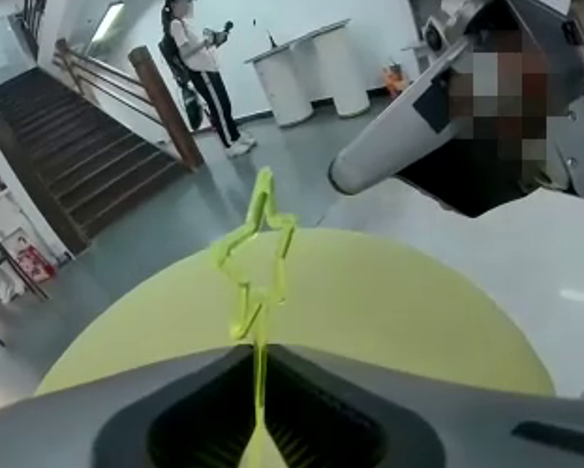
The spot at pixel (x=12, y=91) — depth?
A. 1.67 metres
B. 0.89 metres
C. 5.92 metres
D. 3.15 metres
D.
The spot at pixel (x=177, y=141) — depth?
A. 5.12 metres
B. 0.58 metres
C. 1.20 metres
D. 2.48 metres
D.
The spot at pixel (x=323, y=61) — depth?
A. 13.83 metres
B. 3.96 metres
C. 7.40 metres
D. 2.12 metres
D.
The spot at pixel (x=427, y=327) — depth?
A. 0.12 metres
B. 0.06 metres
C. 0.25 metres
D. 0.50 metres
C.
